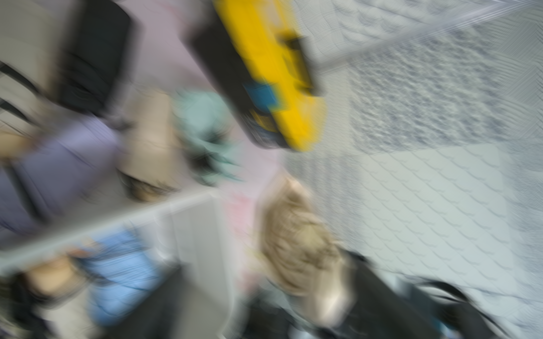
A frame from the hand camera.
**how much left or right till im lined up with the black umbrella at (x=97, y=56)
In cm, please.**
22.5 centimetres left.

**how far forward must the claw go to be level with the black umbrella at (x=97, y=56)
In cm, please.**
22.3 centimetres.

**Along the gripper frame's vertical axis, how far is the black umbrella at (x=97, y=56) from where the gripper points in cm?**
9.5 centimetres up.

